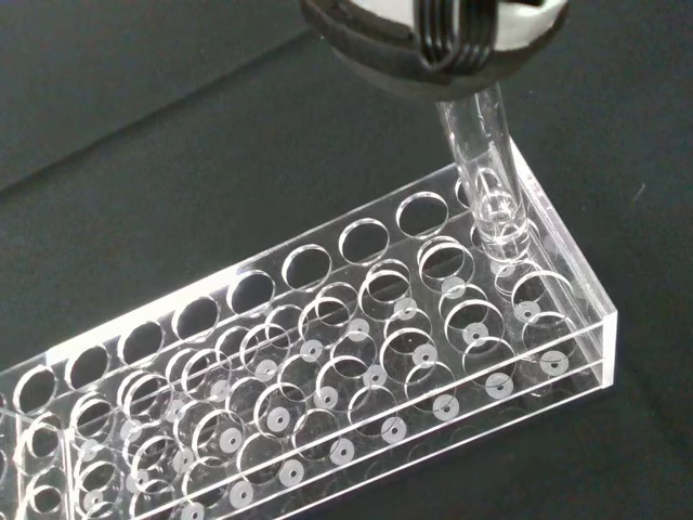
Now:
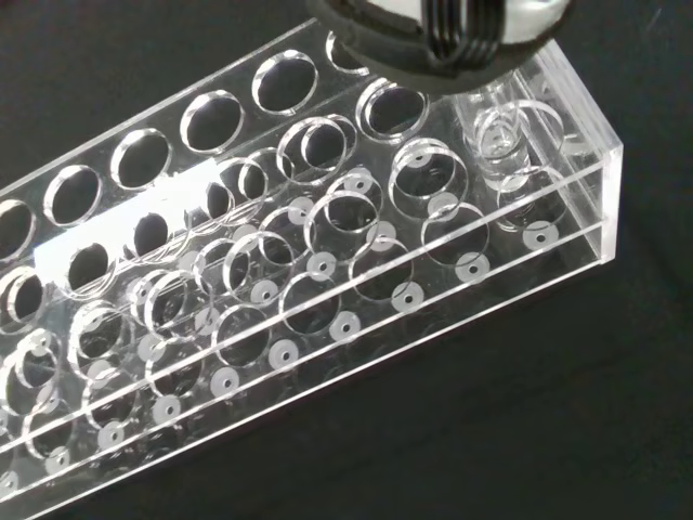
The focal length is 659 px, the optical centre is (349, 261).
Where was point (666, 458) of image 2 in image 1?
out of view
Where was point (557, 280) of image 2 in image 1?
[568, 399]
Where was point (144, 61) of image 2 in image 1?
[223, 200]
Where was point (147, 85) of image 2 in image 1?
[225, 220]
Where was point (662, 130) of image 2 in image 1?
[647, 281]
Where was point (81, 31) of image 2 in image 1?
[169, 172]
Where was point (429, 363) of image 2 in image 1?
[463, 464]
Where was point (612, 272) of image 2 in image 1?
[610, 394]
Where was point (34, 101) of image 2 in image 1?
[126, 227]
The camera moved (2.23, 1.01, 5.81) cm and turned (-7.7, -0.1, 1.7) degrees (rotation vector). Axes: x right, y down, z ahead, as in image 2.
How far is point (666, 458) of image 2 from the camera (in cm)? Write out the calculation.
Same point in image 1: out of view, so can't triangulate
Depth ≈ 18.7 cm
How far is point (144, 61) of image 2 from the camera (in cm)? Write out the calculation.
Same point in image 1: (223, 200)
Lens distortion: small
Corrected for the turn = (223, 200) rotated by (7.7, 0.1, -1.7) degrees = (218, 113)
Shift in x = 218 − 144 = 74 px
Pixels from centre = 218 − 349 = -131 px
Depth = (focal length × move right − pixels from centre × move ahead) ÷ shift = (659 × 2.23 − (-131) × 5.81) ÷ 74 = (1469.57 − (-761.11)) ÷ 74 = 2230.68 ÷ 74 = 30.1 cm
